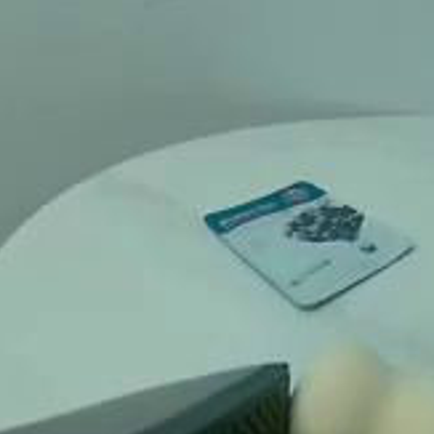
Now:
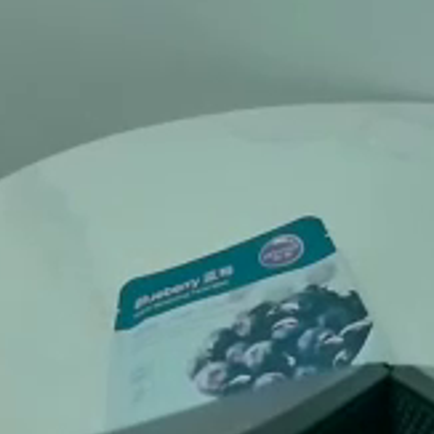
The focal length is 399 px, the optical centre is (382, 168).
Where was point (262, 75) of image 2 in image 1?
[251, 103]
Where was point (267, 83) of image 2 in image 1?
[255, 109]
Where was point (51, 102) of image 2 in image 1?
[67, 133]
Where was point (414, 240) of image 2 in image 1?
[381, 190]
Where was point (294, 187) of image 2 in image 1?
[299, 170]
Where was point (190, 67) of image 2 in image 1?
[193, 100]
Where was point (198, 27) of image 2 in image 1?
[200, 69]
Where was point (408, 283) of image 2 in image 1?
[381, 209]
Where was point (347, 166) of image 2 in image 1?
[330, 157]
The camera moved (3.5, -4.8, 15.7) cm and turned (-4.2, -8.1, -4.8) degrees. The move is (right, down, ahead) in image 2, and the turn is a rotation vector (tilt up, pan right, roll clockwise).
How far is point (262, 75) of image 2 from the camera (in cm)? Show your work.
Same point in image 1: (251, 103)
Lens distortion: small
Without the rotation = (251, 103) rotated by (4.2, 8.1, 4.8) degrees = (316, 67)
Parallax in x = 316 - 262 = 54 px
Pixels from centre = 316 - 382 = -66 px
Depth = (focal length · move right - pixels from centre · move ahead) / parallax = (399 · 3.5 - (-66) · 15.7) / 54 = (1396.5 - (-1036.2)) / 54 = 2432.7 / 54 = 45.0 cm
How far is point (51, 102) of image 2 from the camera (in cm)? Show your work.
Same point in image 1: (67, 133)
Lens distortion: too large to triangulate
Depth by eye ≈ 46.1 cm
